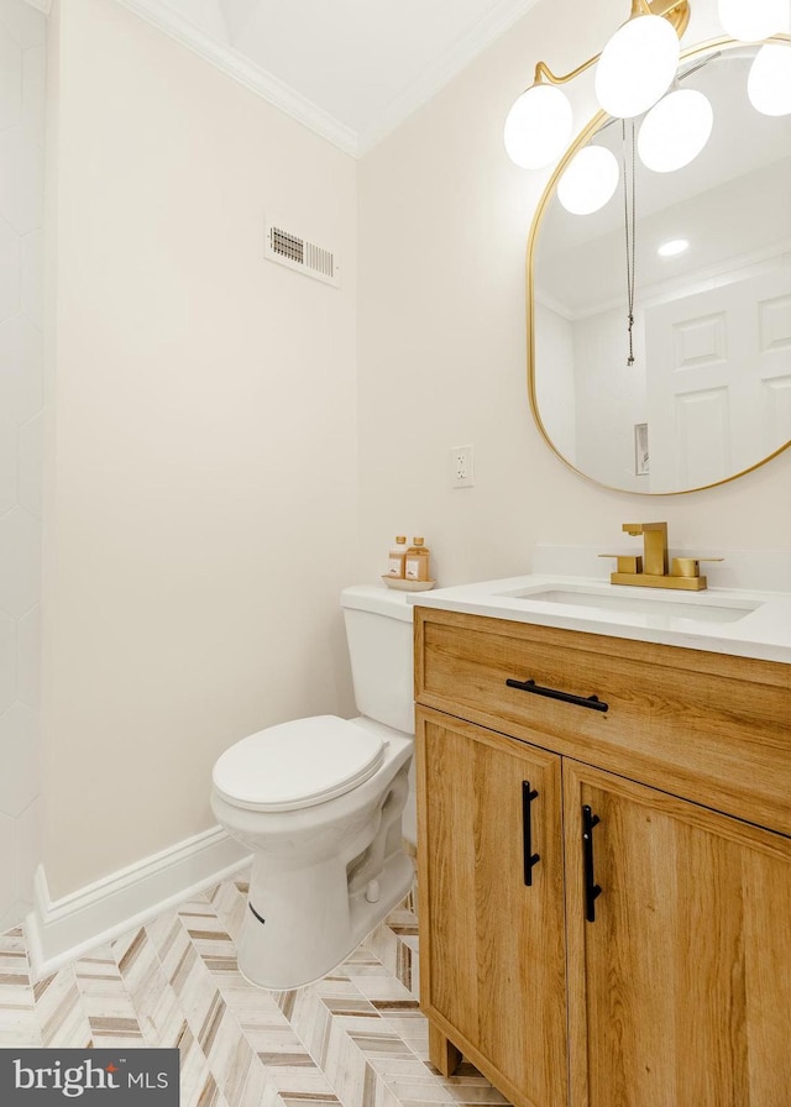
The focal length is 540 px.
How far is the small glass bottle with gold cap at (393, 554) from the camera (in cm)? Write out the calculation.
Opposite edges: (399, 535), (393, 579)
Actual size ≈ 14.6 cm
Size in pixels = √((399 − 393)² + (579 − 535)²) = 44 px
Distance from the camera = focal length × actual size / size in pixels = 540 × 14.6 / 44 = 179.2 cm
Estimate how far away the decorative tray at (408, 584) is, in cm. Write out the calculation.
Opposite edges: (382, 581), (434, 587)
Actual size ≈ 16.1 cm
Size in pixels = √((434 − 382)² + (587 − 581)²) = 52 px
Distance from the camera = focal length × actual size / size in pixels = 540 × 16.1 / 52 = 167.2 cm
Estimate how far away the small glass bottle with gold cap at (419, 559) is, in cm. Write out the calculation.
Opposite edges: (417, 537), (418, 582)
Actual size ≈ 14.2 cm
Size in pixels = √((418 − 417)² + (582 − 537)²) = 45 px
Distance from the camera = focal length × actual size / size in pixels = 540 × 14.2 / 45 = 170.4 cm
